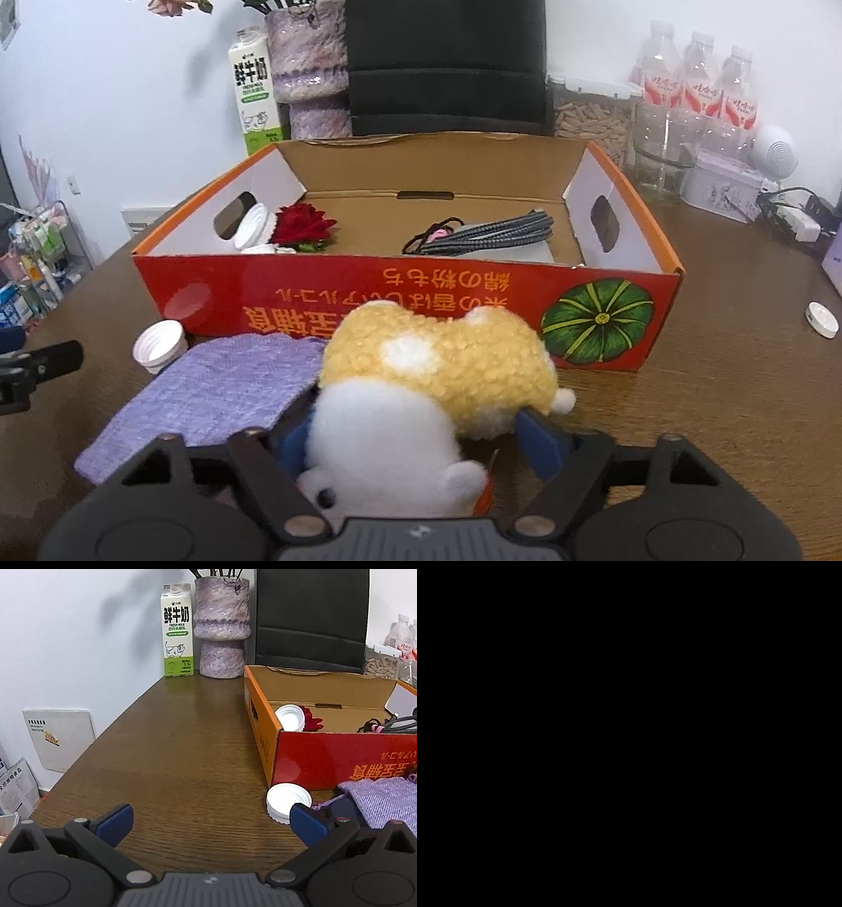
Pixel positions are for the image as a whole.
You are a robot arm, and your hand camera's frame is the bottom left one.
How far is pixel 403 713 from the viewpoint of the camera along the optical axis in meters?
0.357

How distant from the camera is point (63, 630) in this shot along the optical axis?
0.679 m

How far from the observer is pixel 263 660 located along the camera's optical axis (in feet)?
1.707

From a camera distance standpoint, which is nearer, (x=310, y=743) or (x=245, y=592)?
(x=310, y=743)

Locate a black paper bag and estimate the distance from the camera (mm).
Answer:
(311, 610), 448 mm

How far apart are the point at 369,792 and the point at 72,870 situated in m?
0.222

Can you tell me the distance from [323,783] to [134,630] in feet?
2.134

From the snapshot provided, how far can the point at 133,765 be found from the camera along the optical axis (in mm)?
282

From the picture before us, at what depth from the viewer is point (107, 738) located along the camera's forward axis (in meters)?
0.341

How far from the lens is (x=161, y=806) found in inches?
8.82

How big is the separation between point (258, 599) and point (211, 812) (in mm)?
450

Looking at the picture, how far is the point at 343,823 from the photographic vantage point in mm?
86

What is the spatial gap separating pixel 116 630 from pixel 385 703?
73.1 centimetres

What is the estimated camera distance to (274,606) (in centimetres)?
46.0

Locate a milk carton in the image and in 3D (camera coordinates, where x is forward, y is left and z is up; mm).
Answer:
(178, 633), at (541, 73, 247)

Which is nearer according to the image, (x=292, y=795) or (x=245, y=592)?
(x=292, y=795)

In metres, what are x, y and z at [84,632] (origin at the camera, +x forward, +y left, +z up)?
(0.675, 0.401, 0.344)

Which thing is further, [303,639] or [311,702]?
[303,639]

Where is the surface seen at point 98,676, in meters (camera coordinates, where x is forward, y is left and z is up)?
(0.746, 0.368, 0.208)
